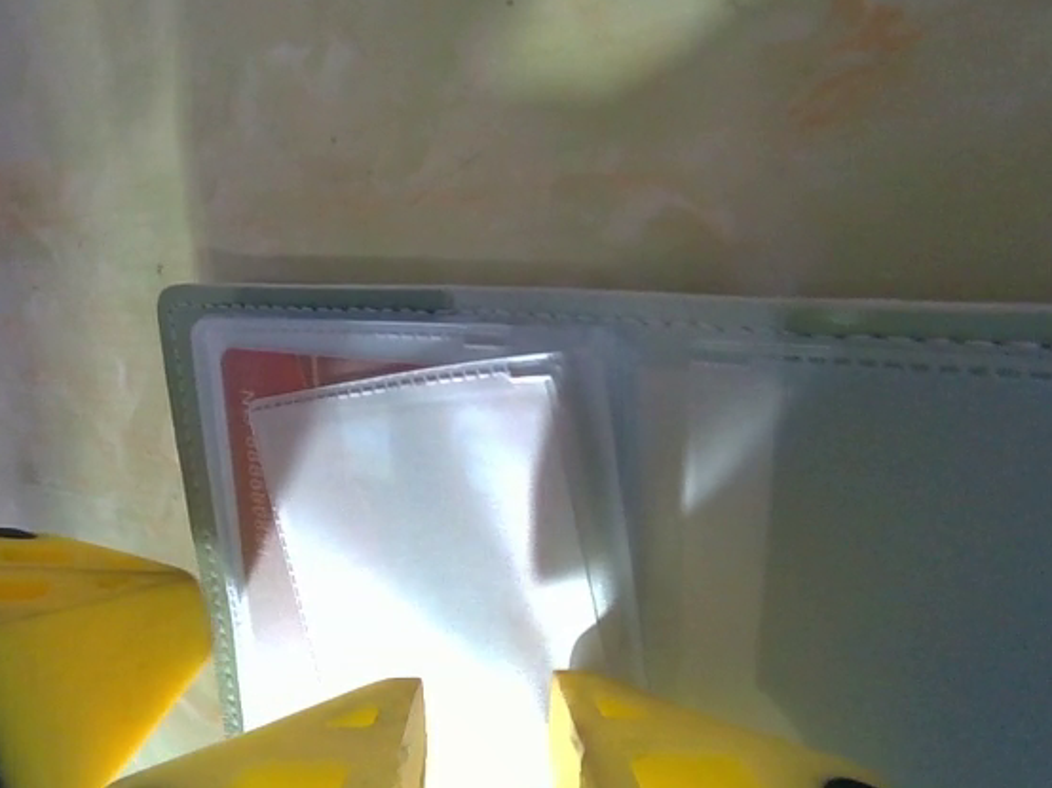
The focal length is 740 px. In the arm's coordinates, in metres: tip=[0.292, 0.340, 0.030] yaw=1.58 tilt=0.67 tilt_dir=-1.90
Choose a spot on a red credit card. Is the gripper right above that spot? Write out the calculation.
Red credit card: at (272, 390)
Going straight down, the gripper lands at: (522, 681)
Error right in the picture ≈ -0.045 m
Error up in the picture ≈ 0.036 m
Picture right, in the arm's axes = (cos(yaw), sin(yaw)) = (cos(1.58), sin(1.58)) = (-0.009, 1.000)
Picture up, in the arm's axes = (-sin(yaw), cos(yaw)) = (-1.000, -0.009)
Move = error right × picture right + error up × picture up = -0.045 × (-0.009, 1.000) + 0.036 × (-1.000, -0.009) = (-0.036, -0.045) m
New position = tip + move = (0.292, 0.340) + (-0.036, -0.045) = (0.256, 0.295) m
Distance to move = √((-0.036)² + (-0.045)²) = 0.058 m
Lined up (within 0.02 m)? 0.058 ≥ 0.02, so no
